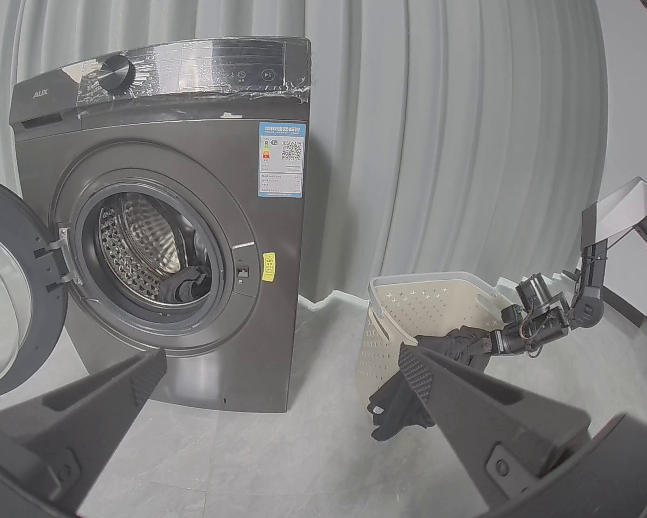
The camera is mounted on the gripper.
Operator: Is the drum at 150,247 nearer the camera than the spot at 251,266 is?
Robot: No.
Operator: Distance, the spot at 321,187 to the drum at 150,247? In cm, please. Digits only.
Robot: 63.0
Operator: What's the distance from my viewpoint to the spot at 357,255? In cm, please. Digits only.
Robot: 111.8
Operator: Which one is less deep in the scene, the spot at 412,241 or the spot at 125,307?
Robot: spot at 125,307
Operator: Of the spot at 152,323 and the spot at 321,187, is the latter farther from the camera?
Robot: Yes.
